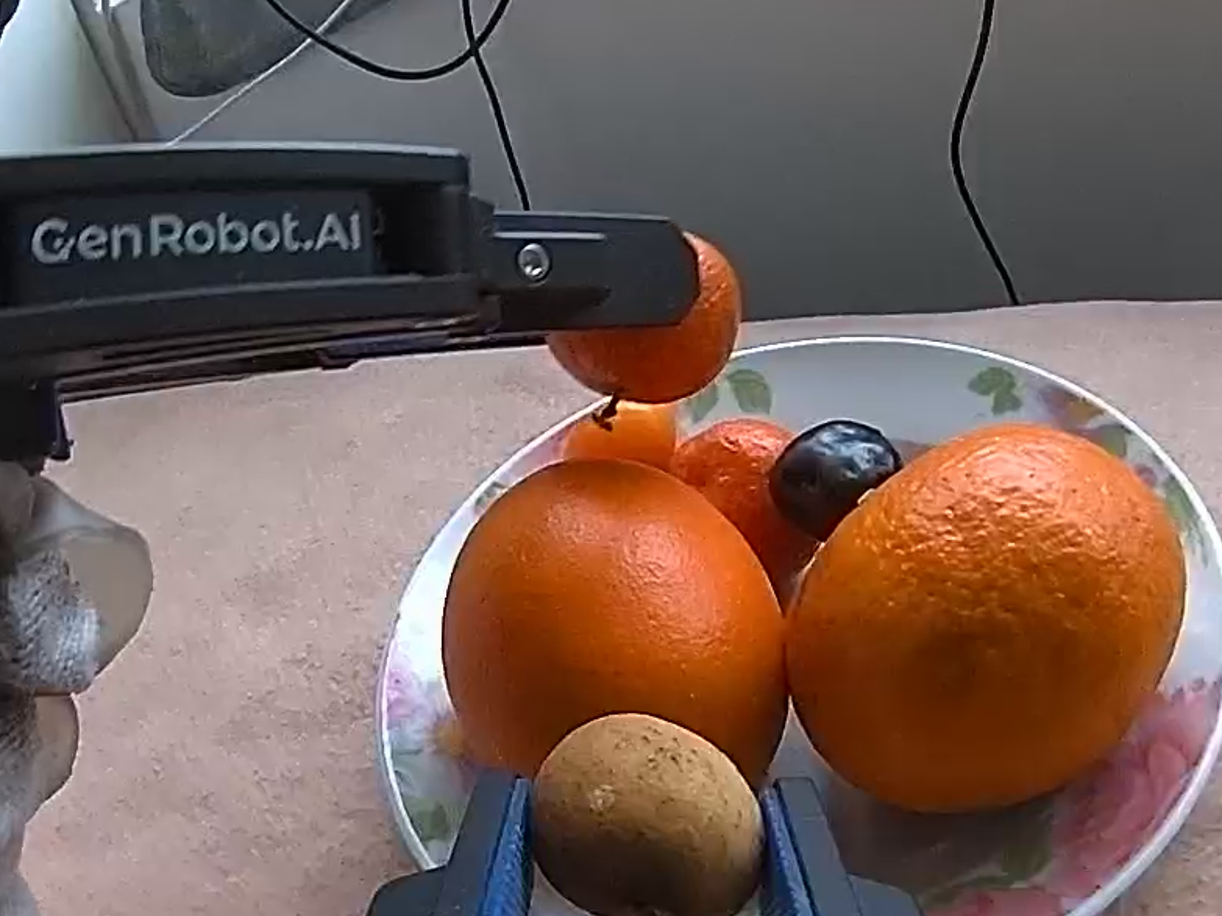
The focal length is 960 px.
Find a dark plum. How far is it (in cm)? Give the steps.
Location: (835, 473)
Opposite edges: (781, 514), (876, 426)
Apparent size = sqrt((876 - 781)^2 + (514 - 426)^2) = 129 px
Real size: about 2.7 cm
Depth = focal length * real size / apparent size = 960 * 2.7 / 129 = 20.1 cm
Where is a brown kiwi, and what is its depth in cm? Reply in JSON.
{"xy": [648, 843], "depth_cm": 10.7}
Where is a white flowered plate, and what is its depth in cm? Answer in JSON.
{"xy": [1210, 676], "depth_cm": 14.9}
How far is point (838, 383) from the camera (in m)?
0.248
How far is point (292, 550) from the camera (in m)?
0.302
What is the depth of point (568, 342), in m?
0.165
